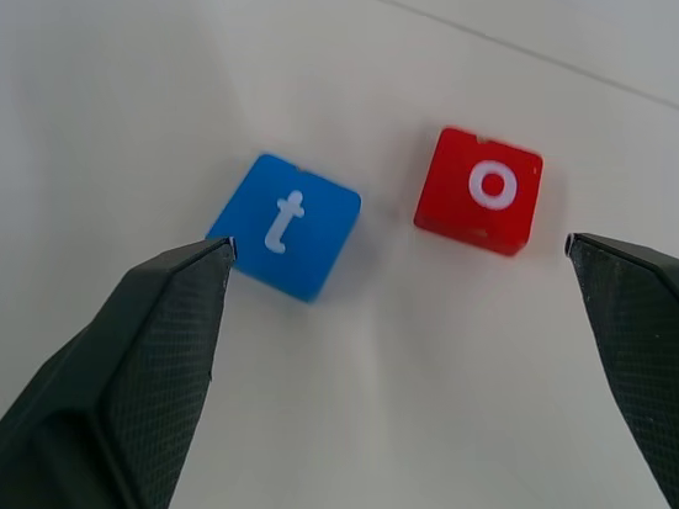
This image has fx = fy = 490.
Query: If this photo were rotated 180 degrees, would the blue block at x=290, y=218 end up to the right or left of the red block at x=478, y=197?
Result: right
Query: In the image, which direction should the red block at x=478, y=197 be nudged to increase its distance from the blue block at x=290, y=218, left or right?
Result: right
